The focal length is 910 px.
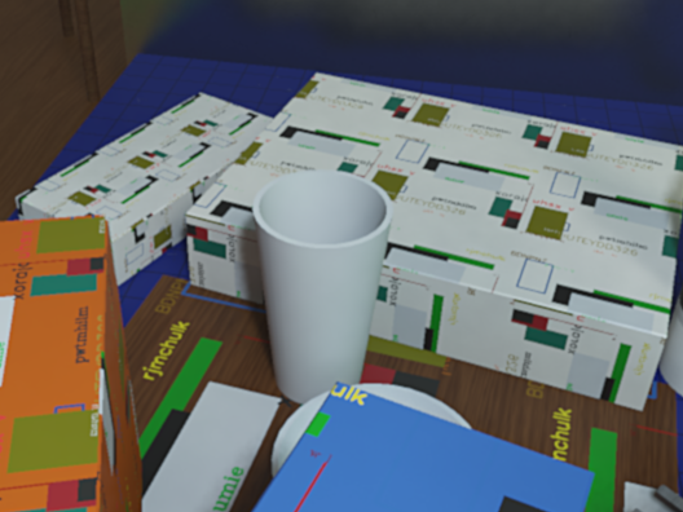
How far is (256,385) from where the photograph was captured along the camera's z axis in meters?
0.50

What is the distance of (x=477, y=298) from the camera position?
49.5 cm

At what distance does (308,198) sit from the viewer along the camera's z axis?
47.5cm

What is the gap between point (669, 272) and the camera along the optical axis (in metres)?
0.51

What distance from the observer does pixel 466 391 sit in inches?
19.94

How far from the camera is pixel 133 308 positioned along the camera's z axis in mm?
551

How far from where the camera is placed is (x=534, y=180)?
1.907 ft

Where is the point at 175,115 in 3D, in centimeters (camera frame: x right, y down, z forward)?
(-12.4, -10.5, 67.3)

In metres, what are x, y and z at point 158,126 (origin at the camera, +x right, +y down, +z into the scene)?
(-0.134, -0.095, 0.660)

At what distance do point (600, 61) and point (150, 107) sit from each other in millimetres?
386

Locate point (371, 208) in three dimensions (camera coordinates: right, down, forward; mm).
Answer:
(16, -24, 464)

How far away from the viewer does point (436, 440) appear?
22.7 cm

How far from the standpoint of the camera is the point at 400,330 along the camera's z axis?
20.82 inches
